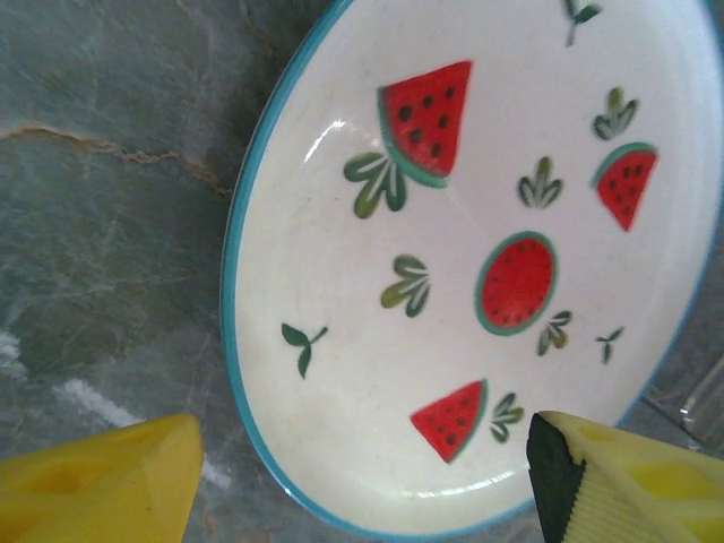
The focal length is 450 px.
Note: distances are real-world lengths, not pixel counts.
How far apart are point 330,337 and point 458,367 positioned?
5.5 centimetres

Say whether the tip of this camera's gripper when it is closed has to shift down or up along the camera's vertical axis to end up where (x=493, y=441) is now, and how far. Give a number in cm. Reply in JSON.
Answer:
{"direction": "down", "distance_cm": 3.4}

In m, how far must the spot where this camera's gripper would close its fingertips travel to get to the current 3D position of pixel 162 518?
0.040

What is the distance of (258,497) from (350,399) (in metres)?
0.046

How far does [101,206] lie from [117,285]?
0.019 meters

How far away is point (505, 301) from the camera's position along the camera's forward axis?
16.2 centimetres

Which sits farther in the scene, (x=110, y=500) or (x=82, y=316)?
(x=82, y=316)

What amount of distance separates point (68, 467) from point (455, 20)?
132 millimetres

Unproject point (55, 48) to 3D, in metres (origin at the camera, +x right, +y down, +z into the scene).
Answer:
(-0.061, -0.046, 0.089)

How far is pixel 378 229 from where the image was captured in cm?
12.8

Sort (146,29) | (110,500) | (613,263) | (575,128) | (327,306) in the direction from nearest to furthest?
(110,500)
(146,29)
(327,306)
(575,128)
(613,263)

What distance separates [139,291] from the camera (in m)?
0.110

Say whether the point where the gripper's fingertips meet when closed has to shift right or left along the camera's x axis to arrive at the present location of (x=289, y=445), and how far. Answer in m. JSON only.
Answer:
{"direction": "left", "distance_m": 0.021}

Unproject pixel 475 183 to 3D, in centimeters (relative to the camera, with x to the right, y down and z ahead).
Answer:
(3.7, -2.8, 14.0)

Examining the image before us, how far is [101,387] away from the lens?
0.370ft

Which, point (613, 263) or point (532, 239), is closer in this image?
point (532, 239)

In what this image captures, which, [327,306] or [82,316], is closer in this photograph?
[82,316]

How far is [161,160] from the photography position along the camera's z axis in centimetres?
10.4

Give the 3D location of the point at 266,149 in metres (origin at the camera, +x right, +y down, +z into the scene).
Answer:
(-0.021, -0.028, 0.102)

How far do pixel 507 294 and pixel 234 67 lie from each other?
116mm

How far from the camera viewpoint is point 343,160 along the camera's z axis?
0.384 ft

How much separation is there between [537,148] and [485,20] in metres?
0.045

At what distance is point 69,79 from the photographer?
9.2 centimetres

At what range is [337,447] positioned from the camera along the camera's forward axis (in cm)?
14.1

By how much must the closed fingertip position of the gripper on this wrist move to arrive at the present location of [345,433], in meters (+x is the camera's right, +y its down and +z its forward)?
(-0.005, 0.017, 0.048)

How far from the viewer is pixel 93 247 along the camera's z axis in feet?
0.337

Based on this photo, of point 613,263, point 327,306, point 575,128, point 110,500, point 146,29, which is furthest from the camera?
point 613,263
